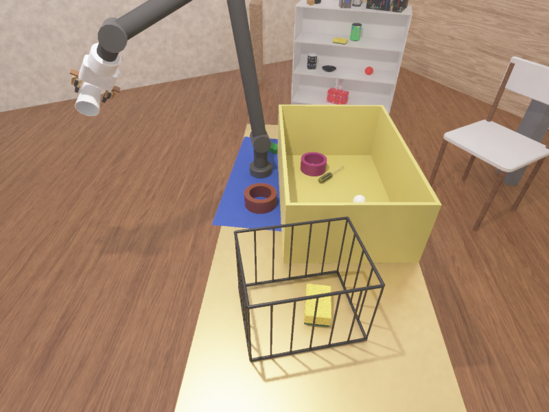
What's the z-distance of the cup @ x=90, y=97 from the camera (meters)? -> 1.076
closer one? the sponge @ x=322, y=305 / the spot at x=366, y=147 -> sponge @ x=322, y=305
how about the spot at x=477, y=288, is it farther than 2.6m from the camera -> no
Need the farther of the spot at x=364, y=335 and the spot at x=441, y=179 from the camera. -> spot at x=441, y=179
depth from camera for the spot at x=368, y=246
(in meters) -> 1.032
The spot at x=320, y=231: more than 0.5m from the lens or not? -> yes
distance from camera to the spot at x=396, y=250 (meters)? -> 1.043
